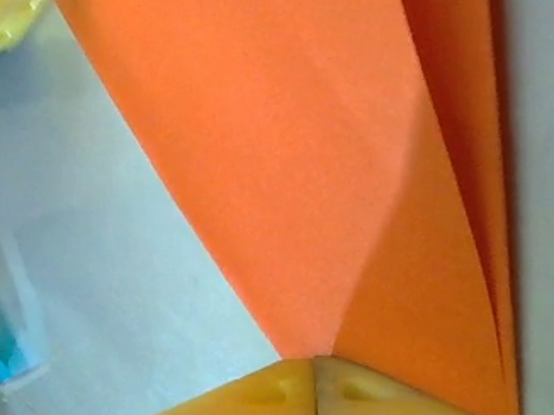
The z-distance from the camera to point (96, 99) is 4.9 in.
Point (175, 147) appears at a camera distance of 4.1 in.
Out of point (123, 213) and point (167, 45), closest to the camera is point (167, 45).
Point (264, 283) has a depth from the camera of 3.9 in.
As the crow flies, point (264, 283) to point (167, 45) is 1.5 in.
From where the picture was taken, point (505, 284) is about 2.5 in away.
